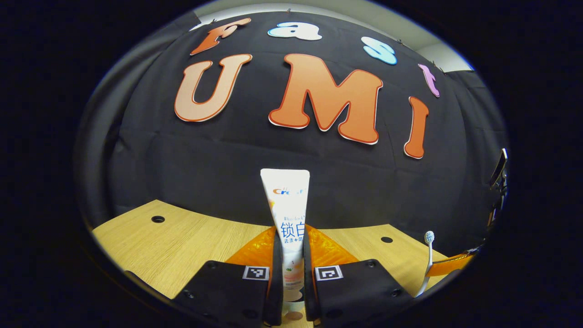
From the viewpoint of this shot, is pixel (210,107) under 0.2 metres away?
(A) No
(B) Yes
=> (A)
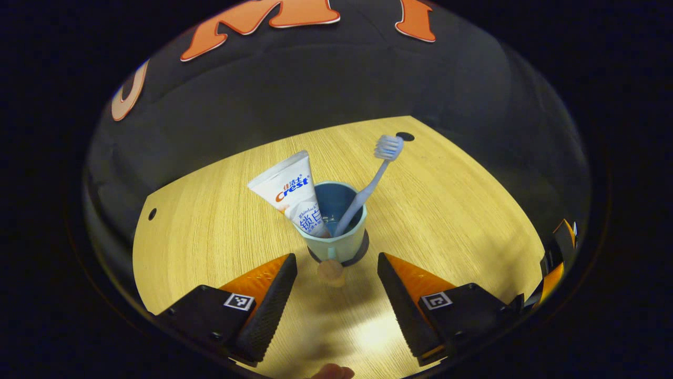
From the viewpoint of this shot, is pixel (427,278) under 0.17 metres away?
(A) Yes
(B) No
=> (A)
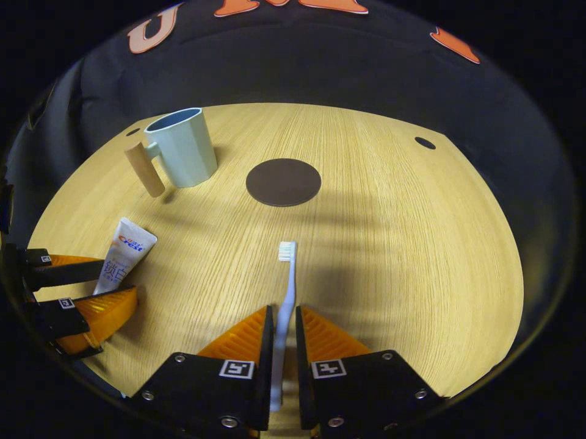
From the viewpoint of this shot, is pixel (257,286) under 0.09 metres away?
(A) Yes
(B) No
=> (B)
